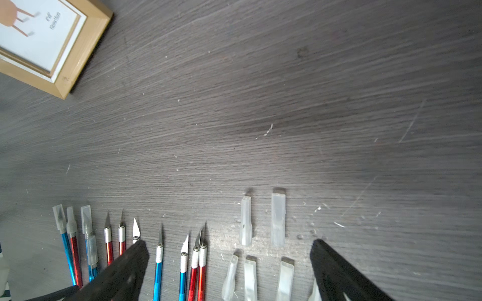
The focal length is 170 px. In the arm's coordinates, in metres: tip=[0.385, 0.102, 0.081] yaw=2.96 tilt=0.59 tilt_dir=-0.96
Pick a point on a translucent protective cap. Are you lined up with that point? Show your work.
Translucent protective cap: at (246, 227)
Where the gripper would land: (265, 205)
Gap right in the image ≈ -0.015 m
Gap up in the image ≈ -0.018 m
Image right, in the arm's axes = (cos(yaw), sin(yaw)) = (cos(2.96), sin(2.96)) = (-0.984, 0.181)
Image up, in the arm's axes = (-sin(yaw), cos(yaw)) = (-0.181, -0.984)
Move = gap right × image right + gap up × image up = -0.015 × (-0.984, 0.181) + (-0.018) × (-0.181, -0.984) = (0.018, 0.015) m
Target = tip + move = (0.385, 0.102) + (0.018, 0.015) = (0.403, 0.117) m
Distance to move = √(0.018² + 0.015²) = 0.023 m
Lined up (within 0.02 m)? 0.023 ≥ 0.02, so no
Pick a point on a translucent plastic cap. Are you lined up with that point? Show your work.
Translucent plastic cap: at (59, 215)
Where the gripper would land: (265, 205)
Gap right in the image ≈ -0.370 m
Gap up in the image ≈ -0.073 m
Image right, in the arm's axes = (cos(yaw), sin(yaw)) = (cos(2.96), sin(2.96)) = (-0.984, 0.181)
Image up, in the arm's axes = (-sin(yaw), cos(yaw)) = (-0.181, -0.984)
Move = gap right × image right + gap up × image up = -0.370 × (-0.984, 0.181) + (-0.073) × (-0.181, -0.984) = (0.377, 0.005) m
Target = tip + move = (0.385, 0.102) + (0.377, 0.005) = (0.762, 0.107) m
Distance to move = √(0.377² + 0.005²) = 0.377 m
Lined up (within 0.02 m)? 0.377 ≥ 0.02, so no
